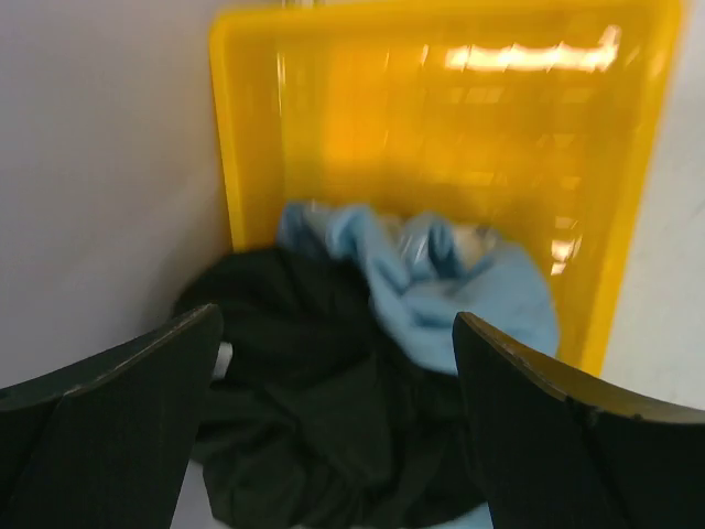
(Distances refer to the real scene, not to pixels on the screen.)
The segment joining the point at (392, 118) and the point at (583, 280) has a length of 16.5 cm.
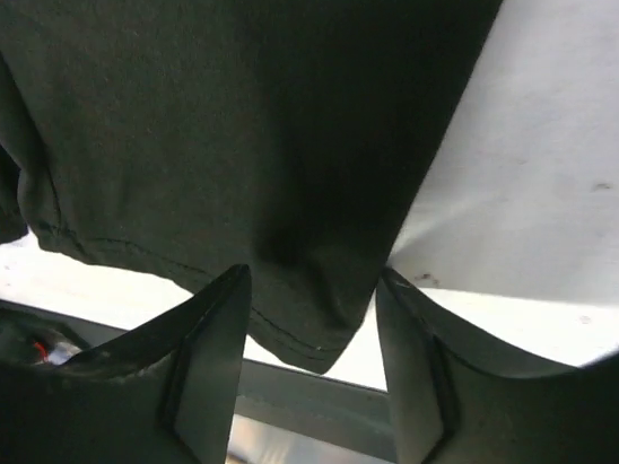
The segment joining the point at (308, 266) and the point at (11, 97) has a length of 12.0 cm.
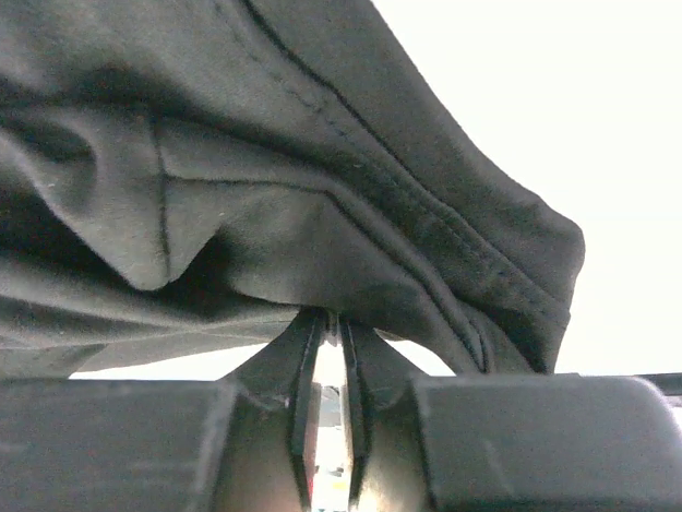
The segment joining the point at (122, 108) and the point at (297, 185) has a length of 3.7 cm.
